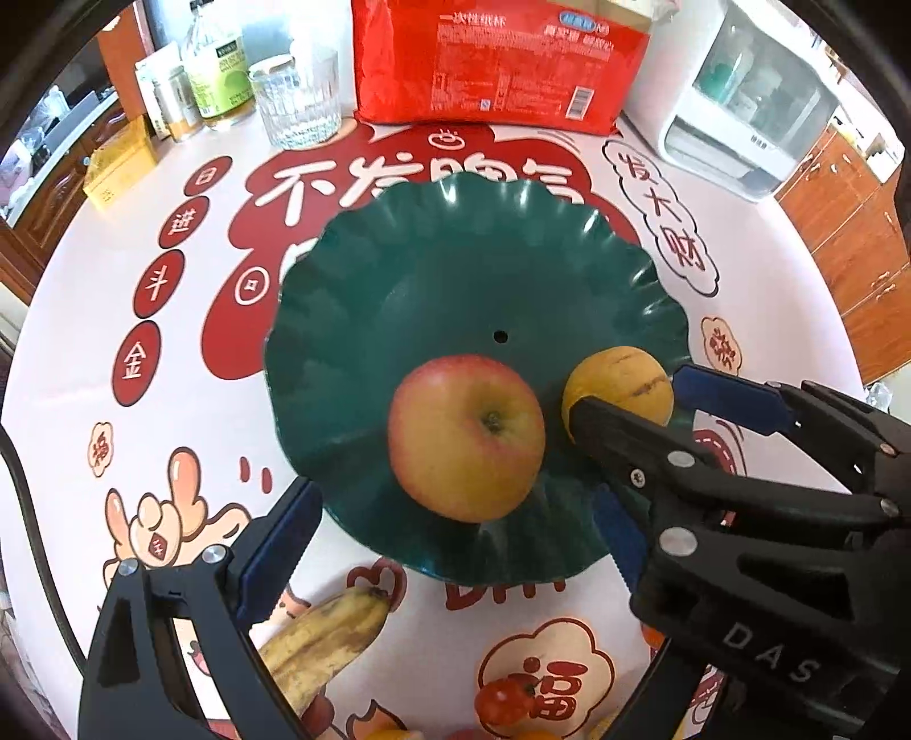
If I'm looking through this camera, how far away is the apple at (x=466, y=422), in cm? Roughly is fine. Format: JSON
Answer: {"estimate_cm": 12}
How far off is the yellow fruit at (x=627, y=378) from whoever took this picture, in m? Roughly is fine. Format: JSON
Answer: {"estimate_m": 0.13}
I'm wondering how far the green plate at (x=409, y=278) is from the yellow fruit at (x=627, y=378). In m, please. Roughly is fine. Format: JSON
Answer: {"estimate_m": 0.13}
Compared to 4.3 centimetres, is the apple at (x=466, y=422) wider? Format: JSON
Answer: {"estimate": true}
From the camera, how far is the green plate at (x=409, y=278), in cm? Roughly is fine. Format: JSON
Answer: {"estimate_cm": 19}
